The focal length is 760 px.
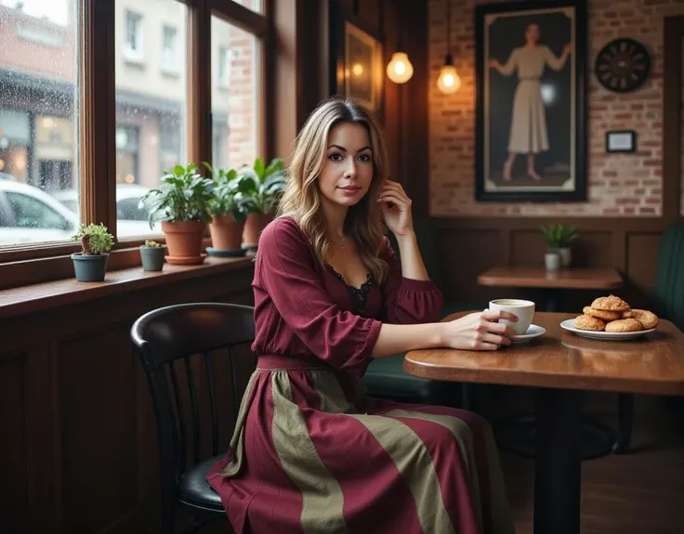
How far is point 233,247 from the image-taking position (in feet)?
10.7

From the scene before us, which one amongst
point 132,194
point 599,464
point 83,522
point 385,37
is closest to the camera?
point 83,522

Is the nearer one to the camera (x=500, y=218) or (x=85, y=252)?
(x=85, y=252)

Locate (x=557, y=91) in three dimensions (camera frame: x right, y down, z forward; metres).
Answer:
(1.53, -1.25, 5.41)

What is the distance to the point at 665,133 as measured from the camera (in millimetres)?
5219

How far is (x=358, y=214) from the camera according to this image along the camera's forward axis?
2279mm

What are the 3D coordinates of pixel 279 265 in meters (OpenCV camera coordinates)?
(-0.16, 0.00, 1.95)

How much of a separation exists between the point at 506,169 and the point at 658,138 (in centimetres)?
104

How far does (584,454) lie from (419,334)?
2.34 metres

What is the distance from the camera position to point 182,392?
2.82 meters

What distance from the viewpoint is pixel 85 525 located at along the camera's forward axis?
2.30 m

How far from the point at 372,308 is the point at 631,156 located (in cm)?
383

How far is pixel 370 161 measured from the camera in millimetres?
2150

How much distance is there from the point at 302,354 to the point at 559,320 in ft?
2.74

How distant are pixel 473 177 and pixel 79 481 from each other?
13.4ft

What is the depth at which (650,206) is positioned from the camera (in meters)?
5.31

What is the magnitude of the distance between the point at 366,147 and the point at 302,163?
0.19m

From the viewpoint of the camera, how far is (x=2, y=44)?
7.19ft

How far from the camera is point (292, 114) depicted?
13.1 feet

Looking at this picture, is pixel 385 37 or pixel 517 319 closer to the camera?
pixel 517 319

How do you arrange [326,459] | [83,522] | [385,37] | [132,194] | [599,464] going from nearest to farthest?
[326,459] → [83,522] → [132,194] → [599,464] → [385,37]

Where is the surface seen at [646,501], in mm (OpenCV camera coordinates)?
(1298, 999, 3244)
